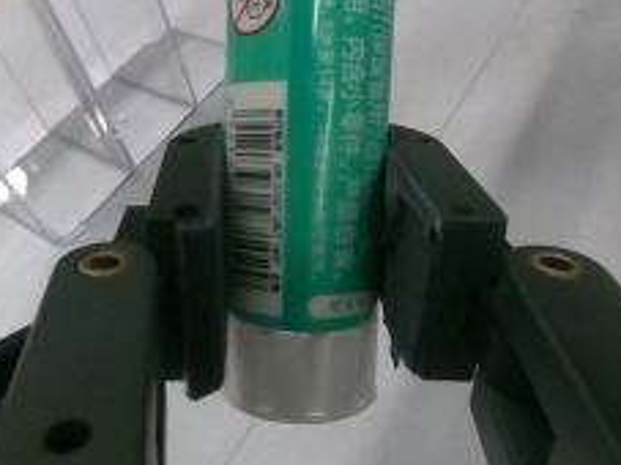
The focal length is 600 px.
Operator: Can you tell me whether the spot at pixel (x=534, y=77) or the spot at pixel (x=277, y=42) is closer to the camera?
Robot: The spot at pixel (x=277, y=42) sits closer.
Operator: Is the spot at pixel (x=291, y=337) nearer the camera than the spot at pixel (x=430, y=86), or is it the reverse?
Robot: The closer one is the spot at pixel (x=291, y=337).
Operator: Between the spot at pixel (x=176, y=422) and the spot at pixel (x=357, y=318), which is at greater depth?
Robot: The spot at pixel (x=176, y=422).
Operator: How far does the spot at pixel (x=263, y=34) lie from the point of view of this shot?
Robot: I'd say 2.9 inches.
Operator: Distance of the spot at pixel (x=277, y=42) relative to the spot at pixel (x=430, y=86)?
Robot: They're about 7.2 inches apart.
